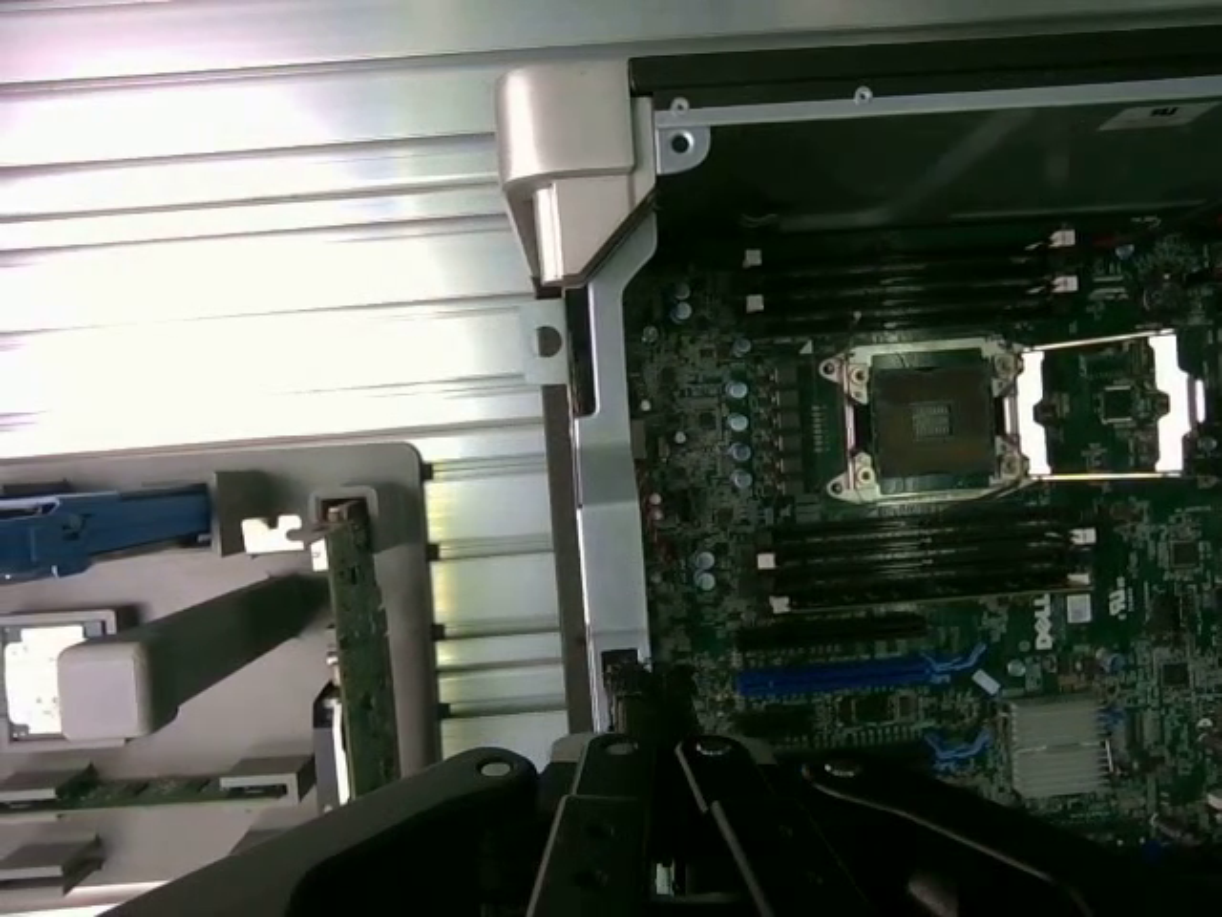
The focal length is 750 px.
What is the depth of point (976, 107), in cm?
20.4
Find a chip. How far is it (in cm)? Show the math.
Position in the image: (936, 415)
Edge pixels: (873, 424), (993, 416)
Apparent size = sqrt((993 - 873)^2 + (424 - 416)^2) = 120 px
True size: about 5.7 cm
Distance from the camera = focal length * true size / apparent size = 750 * 5.7 / 120 = 35.6 cm
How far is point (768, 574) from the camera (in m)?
0.343
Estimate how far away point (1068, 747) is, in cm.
35.3
